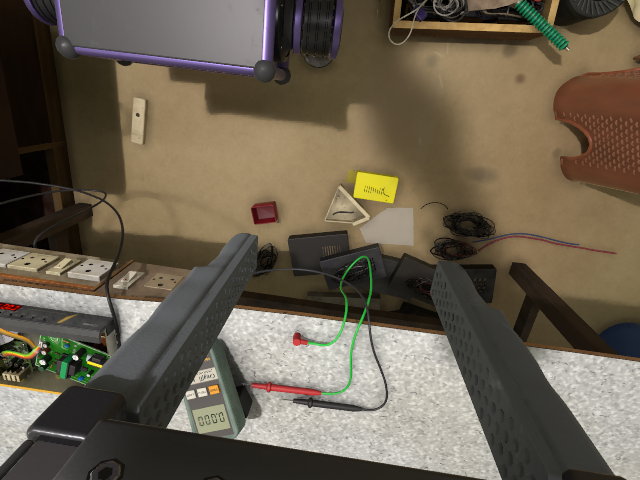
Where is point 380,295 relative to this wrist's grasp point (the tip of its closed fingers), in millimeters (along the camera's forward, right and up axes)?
(1131, 204, -187)

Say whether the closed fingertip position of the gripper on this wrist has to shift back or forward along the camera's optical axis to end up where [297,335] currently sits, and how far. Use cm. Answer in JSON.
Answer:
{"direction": "forward", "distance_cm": 30.5}

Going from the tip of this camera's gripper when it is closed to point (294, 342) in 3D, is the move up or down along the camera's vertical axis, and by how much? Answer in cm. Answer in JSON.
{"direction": "down", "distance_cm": 12.0}

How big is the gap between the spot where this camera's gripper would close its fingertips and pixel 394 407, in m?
0.424

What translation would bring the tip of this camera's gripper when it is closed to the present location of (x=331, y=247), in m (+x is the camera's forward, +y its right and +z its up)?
(1.040, 0.027, -0.014)

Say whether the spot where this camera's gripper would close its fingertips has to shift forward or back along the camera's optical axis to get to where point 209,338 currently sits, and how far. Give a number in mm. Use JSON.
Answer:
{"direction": "back", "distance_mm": 56}

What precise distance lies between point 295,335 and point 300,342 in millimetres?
12

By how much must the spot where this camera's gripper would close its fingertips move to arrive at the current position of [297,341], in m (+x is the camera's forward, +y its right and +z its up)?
(0.298, -0.040, -0.118)

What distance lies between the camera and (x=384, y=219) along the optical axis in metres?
1.192

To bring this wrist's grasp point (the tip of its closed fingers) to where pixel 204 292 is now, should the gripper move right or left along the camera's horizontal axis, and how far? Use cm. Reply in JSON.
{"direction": "left", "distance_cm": 4.8}

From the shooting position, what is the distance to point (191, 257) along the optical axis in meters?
1.306

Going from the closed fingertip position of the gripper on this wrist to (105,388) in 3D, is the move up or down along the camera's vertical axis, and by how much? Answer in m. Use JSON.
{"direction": "down", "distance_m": 0.020}

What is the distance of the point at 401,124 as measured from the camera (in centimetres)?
108.2

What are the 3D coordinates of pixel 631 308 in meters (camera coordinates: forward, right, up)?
(1.236, 1.055, -0.232)

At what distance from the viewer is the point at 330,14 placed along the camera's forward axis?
0.551 m

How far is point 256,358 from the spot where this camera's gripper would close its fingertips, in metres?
0.381

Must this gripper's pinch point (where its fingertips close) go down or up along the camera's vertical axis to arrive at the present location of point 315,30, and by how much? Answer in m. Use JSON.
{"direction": "up", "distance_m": 0.332}

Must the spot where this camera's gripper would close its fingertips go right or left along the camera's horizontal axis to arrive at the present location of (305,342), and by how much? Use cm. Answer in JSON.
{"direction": "left", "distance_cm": 3.0}

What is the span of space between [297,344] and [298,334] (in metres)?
0.014
